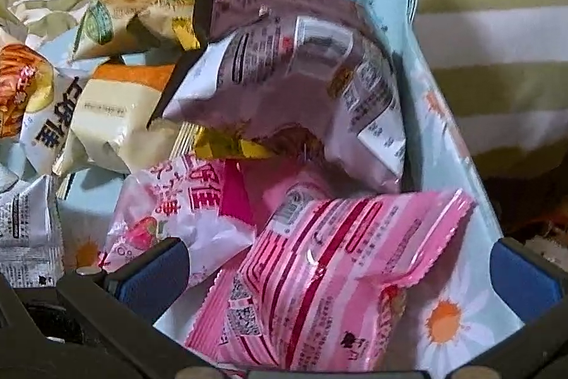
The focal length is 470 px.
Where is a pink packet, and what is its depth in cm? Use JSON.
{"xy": [313, 299], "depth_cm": 17.0}
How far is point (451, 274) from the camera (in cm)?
18.4
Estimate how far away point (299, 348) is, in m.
0.17
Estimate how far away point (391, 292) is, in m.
0.18
